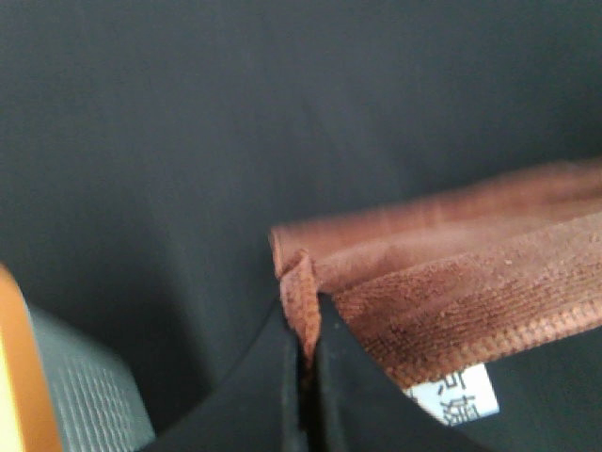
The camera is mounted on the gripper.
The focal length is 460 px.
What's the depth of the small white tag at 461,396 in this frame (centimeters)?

Estimated at 32.6 cm.

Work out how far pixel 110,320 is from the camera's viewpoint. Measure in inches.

Somewhere near 14.6 in.

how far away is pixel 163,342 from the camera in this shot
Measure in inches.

The depth is 14.1 in.

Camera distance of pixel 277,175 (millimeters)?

The depth is 425 mm.

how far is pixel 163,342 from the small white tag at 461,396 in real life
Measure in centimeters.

Approximately 22.1 cm.

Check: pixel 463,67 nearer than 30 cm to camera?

No.

